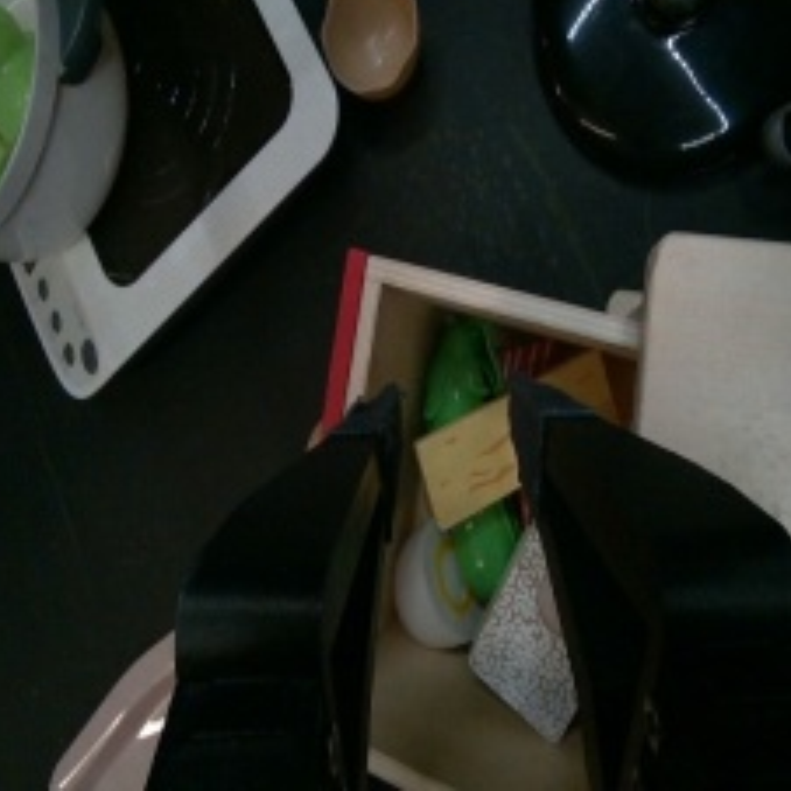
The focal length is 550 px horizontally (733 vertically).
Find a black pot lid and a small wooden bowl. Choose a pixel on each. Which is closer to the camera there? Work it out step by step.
Black pot lid: pixel (680, 36), depth: about 21.9 cm
Small wooden bowl: pixel (376, 29), depth: about 25.4 cm
Depths: 21.9 < 25.4
Answer: black pot lid
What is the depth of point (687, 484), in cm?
8.6
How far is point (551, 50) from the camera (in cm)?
23.8
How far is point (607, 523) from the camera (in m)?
0.086
